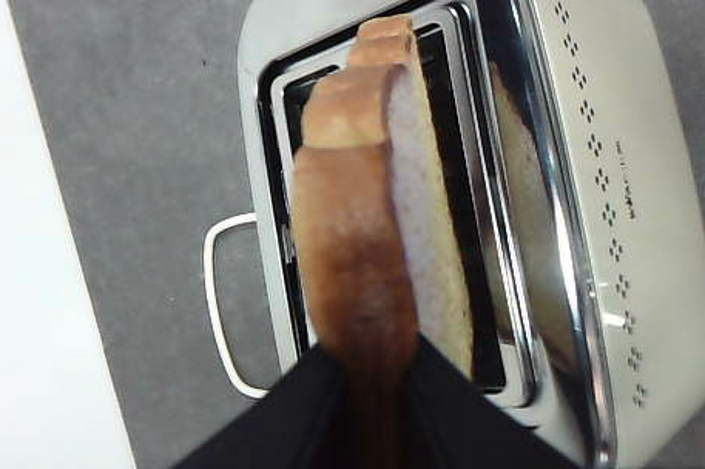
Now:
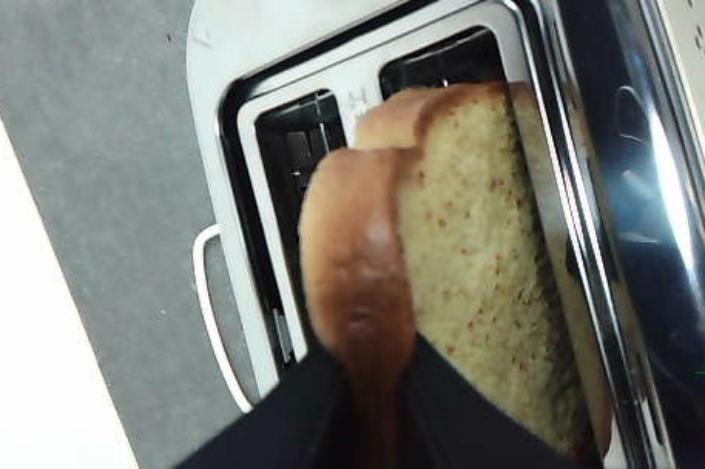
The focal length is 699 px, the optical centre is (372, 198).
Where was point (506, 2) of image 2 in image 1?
[451, 10]
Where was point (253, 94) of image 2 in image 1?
[284, 70]
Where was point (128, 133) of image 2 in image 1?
[159, 142]
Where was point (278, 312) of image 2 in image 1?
[286, 229]
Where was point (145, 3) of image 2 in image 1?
[187, 34]
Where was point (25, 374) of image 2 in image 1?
[40, 349]
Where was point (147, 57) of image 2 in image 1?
[183, 78]
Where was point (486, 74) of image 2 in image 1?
[435, 57]
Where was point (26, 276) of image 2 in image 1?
[50, 265]
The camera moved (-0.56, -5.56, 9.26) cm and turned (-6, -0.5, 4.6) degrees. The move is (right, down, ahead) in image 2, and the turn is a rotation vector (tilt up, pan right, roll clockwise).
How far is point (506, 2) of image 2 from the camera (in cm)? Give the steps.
In image 1: (451, 10)
Lens distortion: small
Without the rotation = (451, 10) rotated by (6, 0.5, -4.6) degrees = (441, -78)
Parallax in y = -78 - 2 = -80 px
Pixels from centre = -78 - 198 = -276 px
Depth = (focal length * move down - pixels from centre * move ahead) / parallax = (699 * (-5.56) - (-276) * 9.26) / (-80) = (-3886.44 - (-2555.76)) / (-80) = -1330.68 / (-80) = 16.6 cm
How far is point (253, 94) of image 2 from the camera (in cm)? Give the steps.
In image 1: (284, 70)
Lens distortion: small
Without the rotation = (284, 70) rotated by (6, 0.5, -4.6) degrees = (275, 0)
Parallax in y = 0 - 94 = -94 px
Pixels from centre = 0 - 198 = -198 px
Depth = (focal length * move down - pixels from centre * move ahead) / parallax = (699 * (-5.56) - (-198) * 9.26) / (-94) = (-3886.44 - (-1833.48)) / (-94) = -2052.96 / (-94) = 21.8 cm
